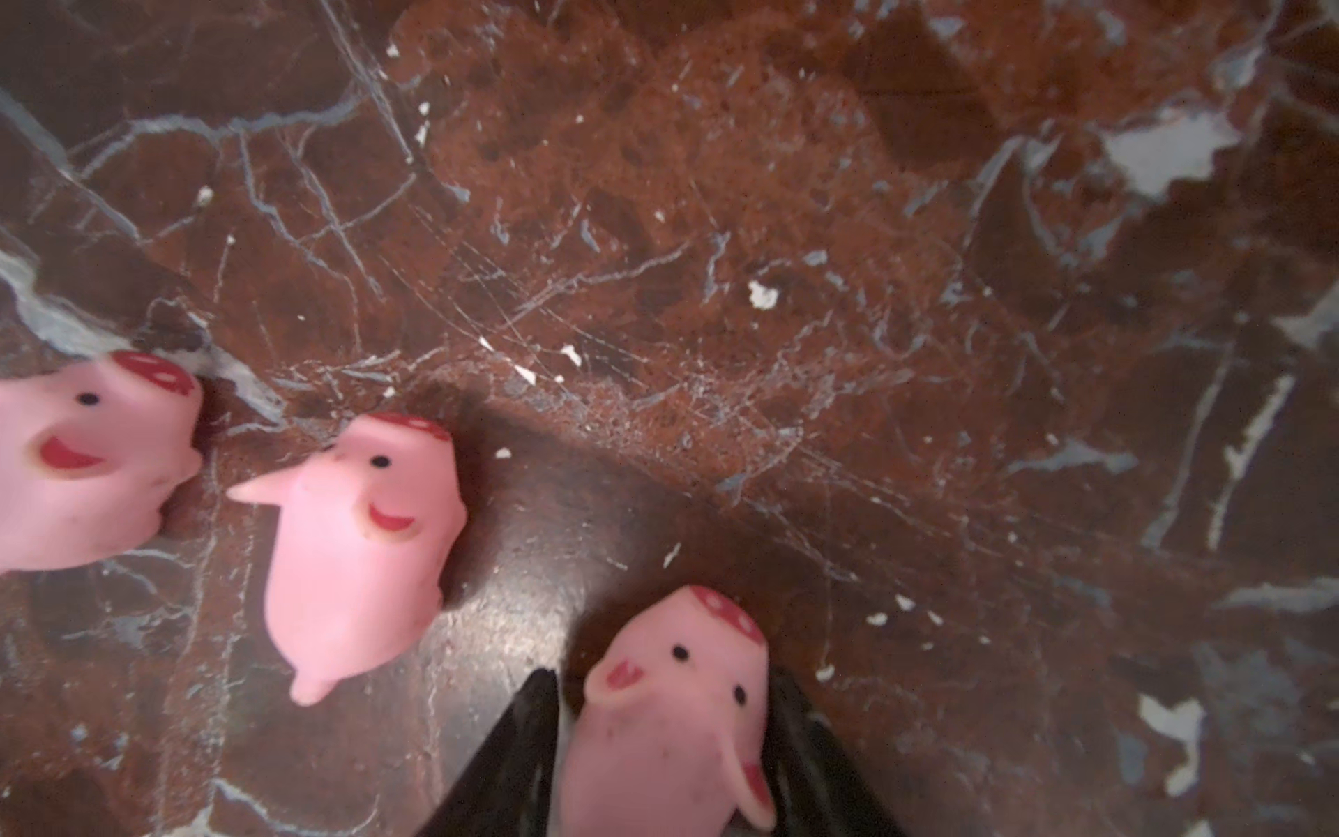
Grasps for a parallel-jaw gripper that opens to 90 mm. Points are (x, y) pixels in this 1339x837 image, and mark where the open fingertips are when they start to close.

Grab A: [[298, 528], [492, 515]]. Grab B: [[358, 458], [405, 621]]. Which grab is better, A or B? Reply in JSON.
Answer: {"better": "A", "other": "too_narrow"}

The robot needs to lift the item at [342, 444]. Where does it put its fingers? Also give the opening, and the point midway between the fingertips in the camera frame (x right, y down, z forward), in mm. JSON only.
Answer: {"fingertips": [[241, 558], [562, 513]], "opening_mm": 76, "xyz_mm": [-56, 23, 102]}

